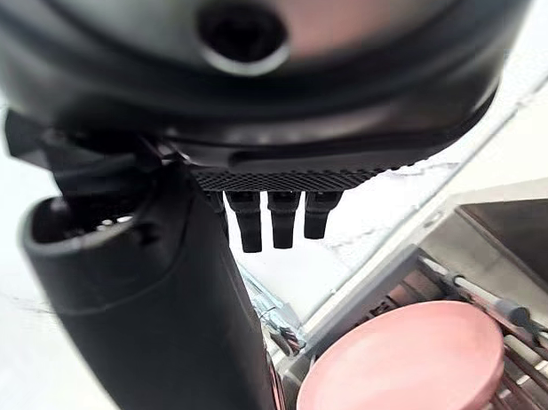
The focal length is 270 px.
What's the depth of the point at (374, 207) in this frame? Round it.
52 cm, roughly.
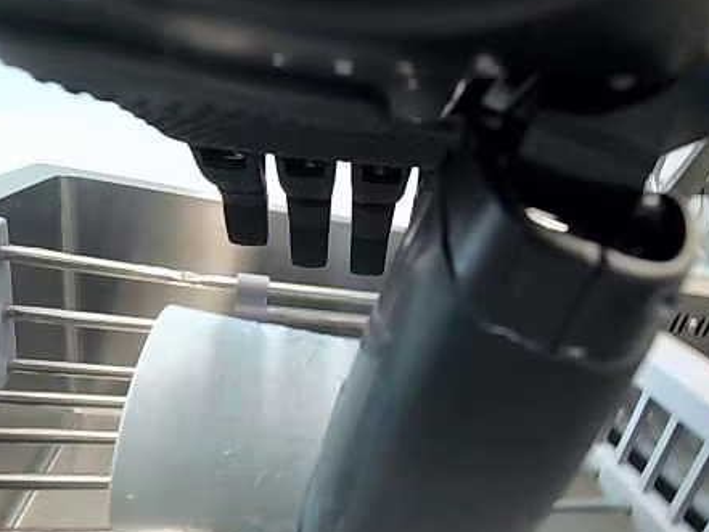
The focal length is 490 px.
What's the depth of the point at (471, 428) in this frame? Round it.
6 cm, roughly.
